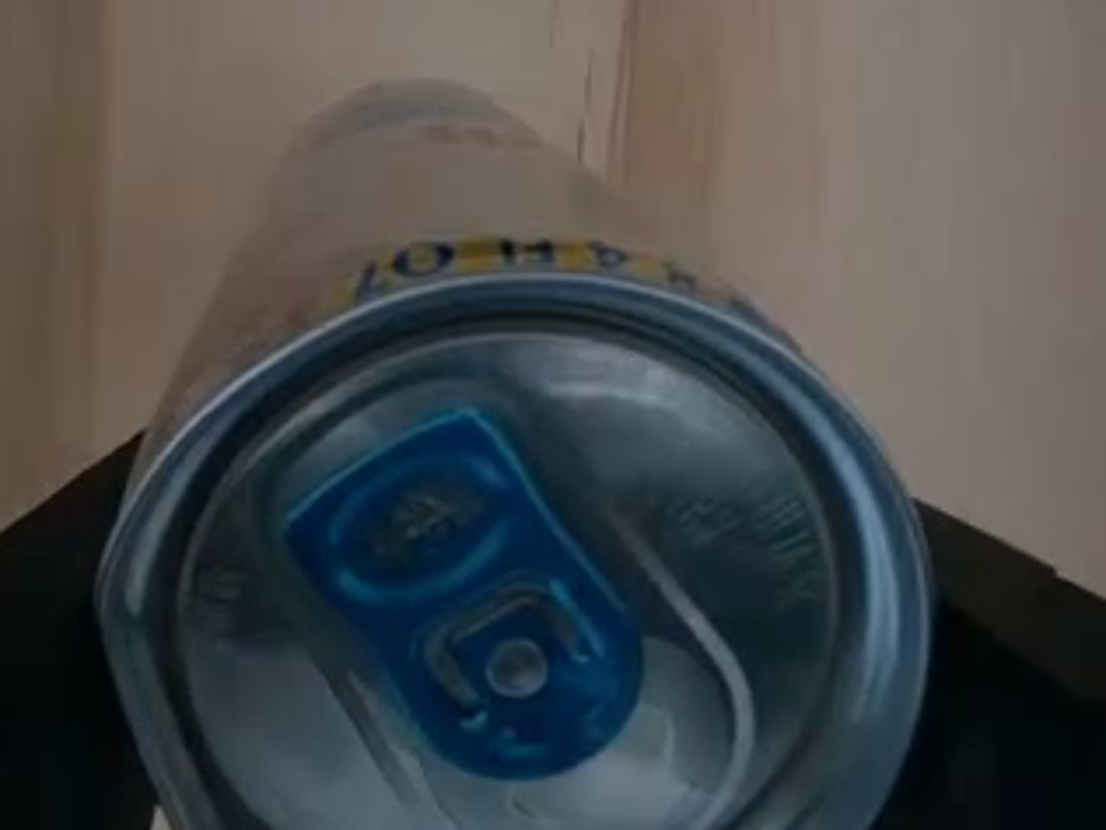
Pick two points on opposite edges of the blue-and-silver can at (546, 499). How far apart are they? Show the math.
Actual size ~ 4.8 cm
Endpoints: (127, 499), (904, 499)
Apparent size = 904 - 127 = 777 px
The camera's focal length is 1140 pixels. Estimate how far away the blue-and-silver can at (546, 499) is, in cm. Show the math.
Depth = focal length * actual size / apparent size = 1140 * 4.8 / 777 = 7.0 cm
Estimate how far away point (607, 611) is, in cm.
7.0
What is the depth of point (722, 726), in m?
0.071
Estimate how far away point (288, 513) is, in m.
0.070
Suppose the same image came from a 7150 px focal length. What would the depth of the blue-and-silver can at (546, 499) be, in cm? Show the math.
Depth = focal length * actual size / apparent size = 7150 * 4.8 / 777 = 44.2 cm
